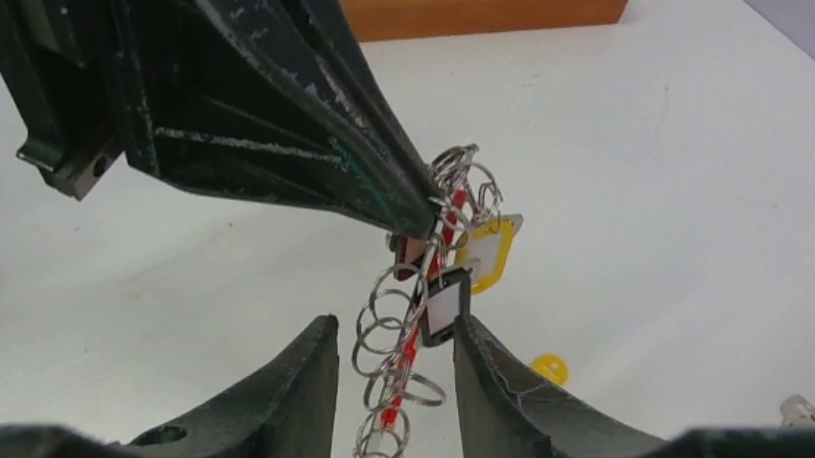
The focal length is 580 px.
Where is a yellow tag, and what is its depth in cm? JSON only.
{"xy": [548, 361], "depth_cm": 36.9}
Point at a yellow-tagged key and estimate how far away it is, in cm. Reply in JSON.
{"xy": [483, 254], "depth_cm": 19.3}
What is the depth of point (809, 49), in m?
0.515
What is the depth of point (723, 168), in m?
0.450
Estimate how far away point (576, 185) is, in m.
0.437
